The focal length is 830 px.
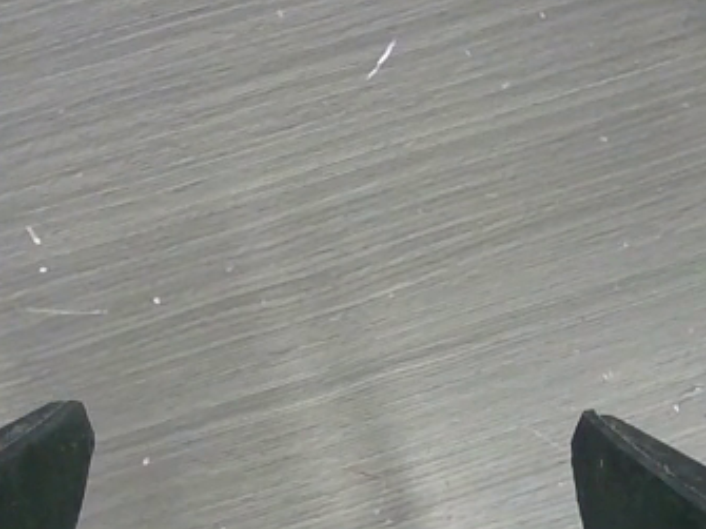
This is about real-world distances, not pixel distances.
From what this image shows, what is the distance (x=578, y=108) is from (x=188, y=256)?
0.653ft

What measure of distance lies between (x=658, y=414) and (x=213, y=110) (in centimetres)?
25.0

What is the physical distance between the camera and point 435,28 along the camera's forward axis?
0.42m

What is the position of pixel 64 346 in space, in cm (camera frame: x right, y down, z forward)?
(-13.1, 3.8, 37.1)

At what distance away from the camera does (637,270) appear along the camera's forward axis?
15.12 inches

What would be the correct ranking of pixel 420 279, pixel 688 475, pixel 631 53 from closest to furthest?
pixel 688 475 → pixel 420 279 → pixel 631 53

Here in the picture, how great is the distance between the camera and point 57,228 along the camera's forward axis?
386 millimetres

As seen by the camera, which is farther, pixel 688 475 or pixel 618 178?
pixel 618 178

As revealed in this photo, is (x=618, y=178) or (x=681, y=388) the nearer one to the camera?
(x=681, y=388)

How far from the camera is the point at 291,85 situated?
16.00 inches

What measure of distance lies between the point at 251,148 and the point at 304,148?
2.5 centimetres

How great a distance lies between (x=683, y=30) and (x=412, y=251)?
0.18m

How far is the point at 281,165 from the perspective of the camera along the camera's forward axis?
1.298 feet

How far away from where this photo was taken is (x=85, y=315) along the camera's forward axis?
0.38 metres

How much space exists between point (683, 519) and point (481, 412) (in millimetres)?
268

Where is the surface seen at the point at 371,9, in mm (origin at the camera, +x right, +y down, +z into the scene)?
(9, -125, 418)

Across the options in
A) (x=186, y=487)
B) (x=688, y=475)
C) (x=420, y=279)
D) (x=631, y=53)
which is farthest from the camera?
(x=631, y=53)

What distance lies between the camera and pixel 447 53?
41.2 cm

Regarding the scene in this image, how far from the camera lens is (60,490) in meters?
0.13

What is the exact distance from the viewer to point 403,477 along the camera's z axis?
357 millimetres

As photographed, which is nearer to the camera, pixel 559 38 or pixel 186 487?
pixel 186 487

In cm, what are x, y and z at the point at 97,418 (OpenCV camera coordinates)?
(-11.4, 6.9, 36.2)

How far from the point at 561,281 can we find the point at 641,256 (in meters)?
0.04
